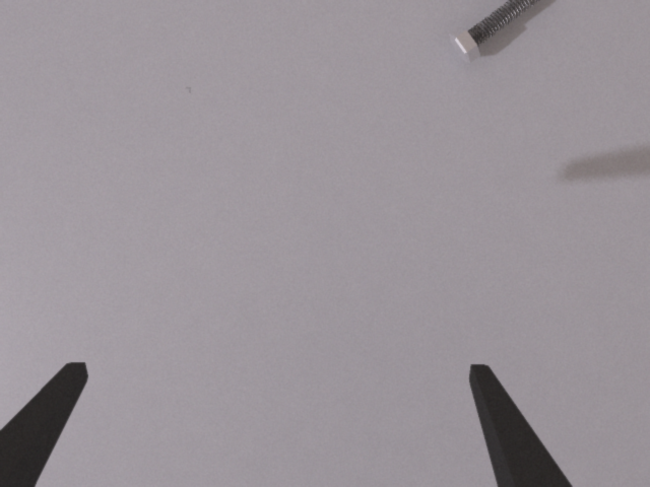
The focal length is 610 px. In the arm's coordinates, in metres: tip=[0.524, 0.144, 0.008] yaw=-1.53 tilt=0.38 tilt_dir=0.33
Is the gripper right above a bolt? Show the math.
Bolt: pixel (486, 28)
Spot straight below the gripper: (319, 307)
Gap right in the picture: about 0.051 m
Gap up in the picture: about 0.086 m
Picture right, in the arm's axes = (cos(yaw), sin(yaw)) = (cos(-1.53), sin(-1.53)) = (0.041, -0.999)
Picture up, in the arm's axes = (-sin(yaw), cos(yaw)) = (0.999, 0.041)
Move = gap right * picture right + gap up * picture up = 0.051 * (0.041, -0.999) + 0.086 * (0.999, 0.041) = (0.088, -0.047) m
New position = tip + move = (0.524, 0.144) + (0.088, -0.047) = (0.612, 0.097) m
Distance to move = sqrt(0.088^2 + (-0.047)^2) = 0.100 m
Lined up (within 0.02 m)? 0.100 >= 0.02, so no
